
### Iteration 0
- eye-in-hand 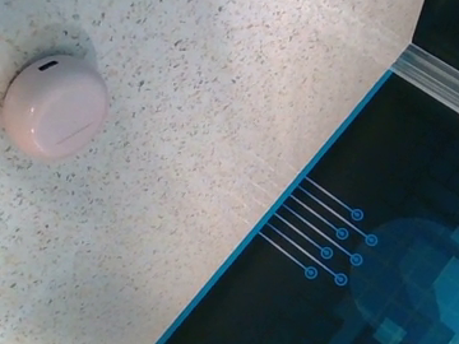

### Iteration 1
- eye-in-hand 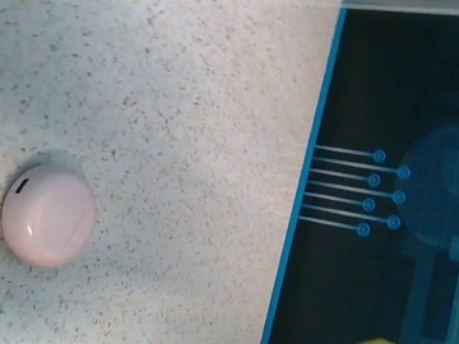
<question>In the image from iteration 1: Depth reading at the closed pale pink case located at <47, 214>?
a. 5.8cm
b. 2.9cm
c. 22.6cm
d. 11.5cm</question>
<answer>c</answer>
